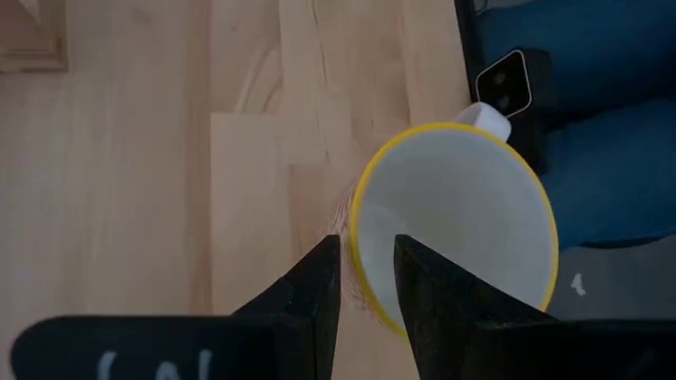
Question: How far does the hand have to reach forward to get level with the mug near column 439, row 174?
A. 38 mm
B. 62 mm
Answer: A.

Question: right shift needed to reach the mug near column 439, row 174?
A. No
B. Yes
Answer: B.

